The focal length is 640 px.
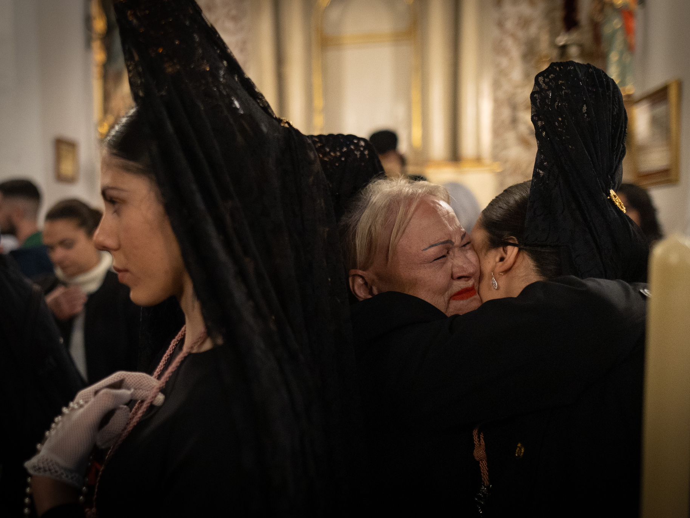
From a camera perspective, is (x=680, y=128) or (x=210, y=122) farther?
(x=680, y=128)

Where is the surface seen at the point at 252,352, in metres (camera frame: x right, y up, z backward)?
(-0.15, -0.15, -1.04)

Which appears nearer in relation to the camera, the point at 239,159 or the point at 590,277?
the point at 239,159

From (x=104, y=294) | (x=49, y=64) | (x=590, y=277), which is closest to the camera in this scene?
(x=590, y=277)

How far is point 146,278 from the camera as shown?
46.1 inches

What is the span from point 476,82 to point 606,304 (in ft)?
22.6

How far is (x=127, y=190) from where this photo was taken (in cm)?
114

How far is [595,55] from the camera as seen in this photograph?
5.86 meters

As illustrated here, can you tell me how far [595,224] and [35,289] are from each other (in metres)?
2.36

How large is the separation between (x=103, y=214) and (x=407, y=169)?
21.8ft

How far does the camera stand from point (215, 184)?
43.3 inches

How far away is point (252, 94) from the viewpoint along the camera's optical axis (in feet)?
4.06

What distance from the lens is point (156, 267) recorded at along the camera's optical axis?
1.16 m

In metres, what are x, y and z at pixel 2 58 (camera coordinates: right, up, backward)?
(-2.77, 1.62, -5.14)

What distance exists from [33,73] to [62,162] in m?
1.08

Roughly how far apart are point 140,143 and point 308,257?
14.5 inches

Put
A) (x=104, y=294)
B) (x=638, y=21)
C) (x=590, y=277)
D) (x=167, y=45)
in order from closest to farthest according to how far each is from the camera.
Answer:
(x=167, y=45)
(x=590, y=277)
(x=104, y=294)
(x=638, y=21)

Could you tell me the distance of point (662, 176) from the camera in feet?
12.9

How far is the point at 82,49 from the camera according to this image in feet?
23.5

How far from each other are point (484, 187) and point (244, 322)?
6.79 m

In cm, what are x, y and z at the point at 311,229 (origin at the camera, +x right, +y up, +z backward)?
(-6, 6, -121)

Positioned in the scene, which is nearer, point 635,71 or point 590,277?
point 590,277

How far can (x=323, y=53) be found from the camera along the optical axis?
8.34 m
